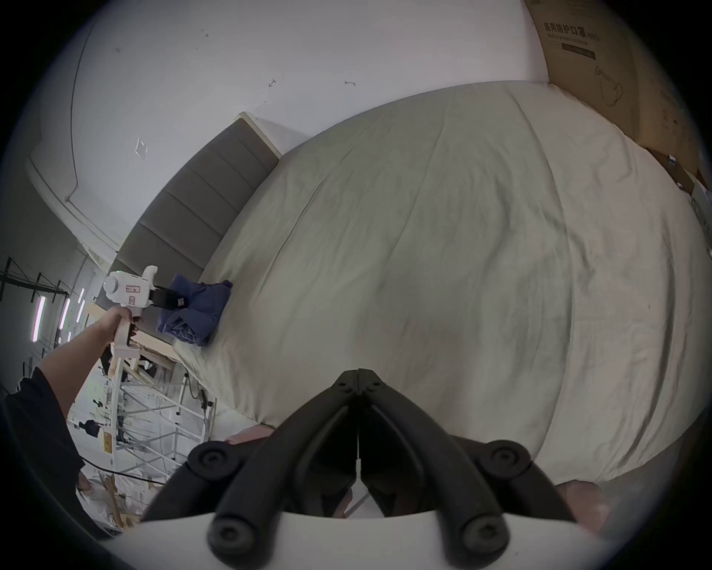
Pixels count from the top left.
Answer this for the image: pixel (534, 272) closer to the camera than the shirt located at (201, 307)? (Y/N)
Y.
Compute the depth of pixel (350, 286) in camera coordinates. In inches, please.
Around 11 inches.
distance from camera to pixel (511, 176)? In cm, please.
Around 24 centimeters.
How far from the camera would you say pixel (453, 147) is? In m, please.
Around 0.33 meters.
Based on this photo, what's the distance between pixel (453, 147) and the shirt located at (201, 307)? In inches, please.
Around 25 inches.
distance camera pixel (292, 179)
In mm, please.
Around 654 millimeters.
